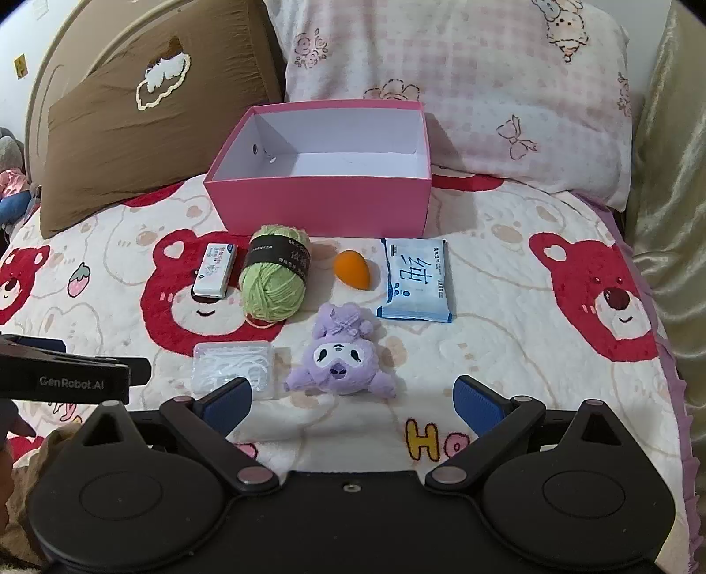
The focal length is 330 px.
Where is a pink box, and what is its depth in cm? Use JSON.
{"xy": [317, 186], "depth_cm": 36.5}
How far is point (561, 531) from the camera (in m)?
0.036
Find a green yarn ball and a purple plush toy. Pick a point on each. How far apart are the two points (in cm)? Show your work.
Green yarn ball: pixel (270, 289), depth: about 34.3 cm
Purple plush toy: pixel (339, 361), depth: about 31.4 cm
Difference in the image plane: about 10.3 cm
Depth difference = 34.3 - 31.4 = 2.9 cm
Distance = sqrt(difference in the image plane^2 + depth difference^2) = sqrt(10.3^2 + 2.9^2) = 10.7 cm
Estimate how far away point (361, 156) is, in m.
0.531
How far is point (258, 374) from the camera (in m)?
0.326
